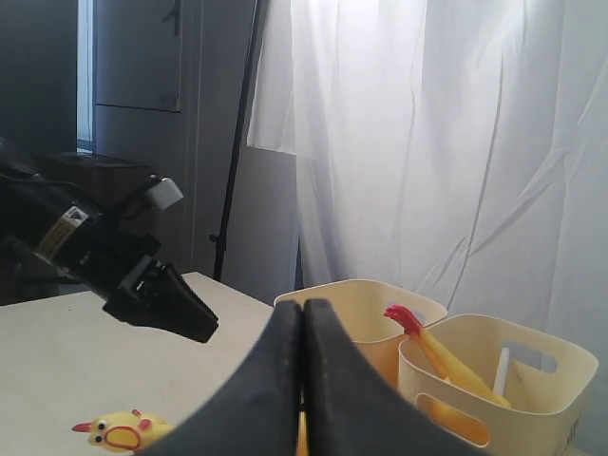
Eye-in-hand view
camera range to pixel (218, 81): 66in
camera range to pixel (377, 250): 41in
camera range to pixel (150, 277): 15in
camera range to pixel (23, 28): 75in
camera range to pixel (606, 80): 27in
